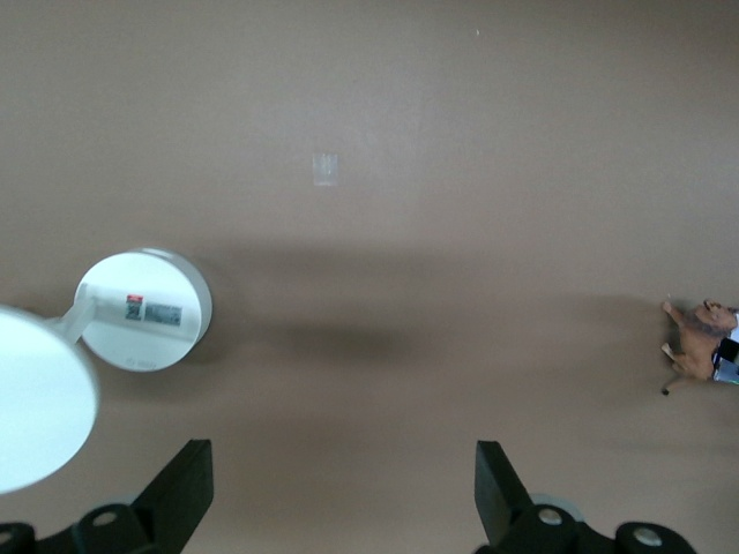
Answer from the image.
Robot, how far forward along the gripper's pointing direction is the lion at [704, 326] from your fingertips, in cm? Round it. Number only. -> 28
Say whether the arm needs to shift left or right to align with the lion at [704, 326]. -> right
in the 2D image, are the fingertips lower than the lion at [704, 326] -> yes
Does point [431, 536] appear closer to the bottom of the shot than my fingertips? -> yes
